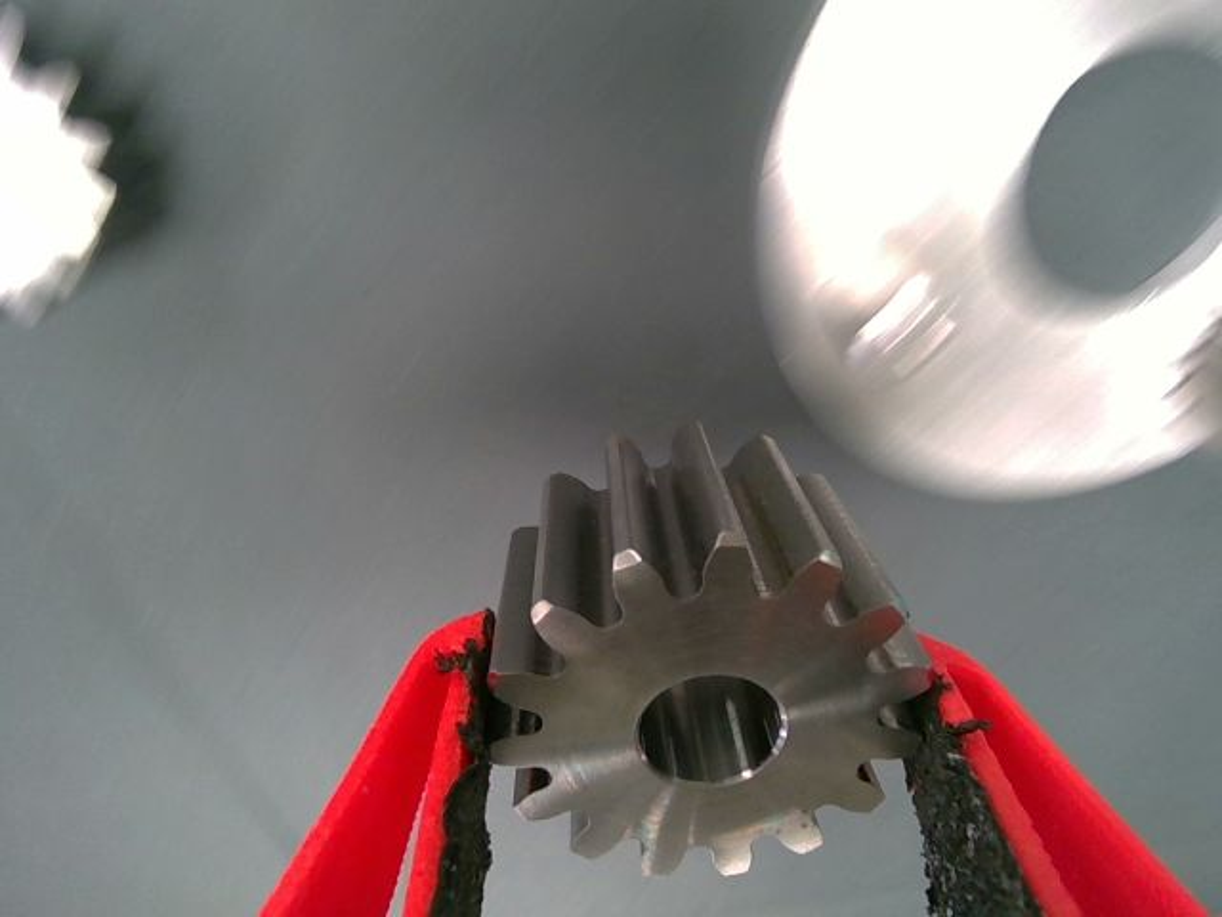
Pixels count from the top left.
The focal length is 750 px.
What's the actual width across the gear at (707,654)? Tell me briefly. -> Side to side, the width of the gear at (707,654) is about 1.8 inches.
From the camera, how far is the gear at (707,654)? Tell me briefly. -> In camera coordinates, the gear at (707,654) has a depth of 3.0 inches.
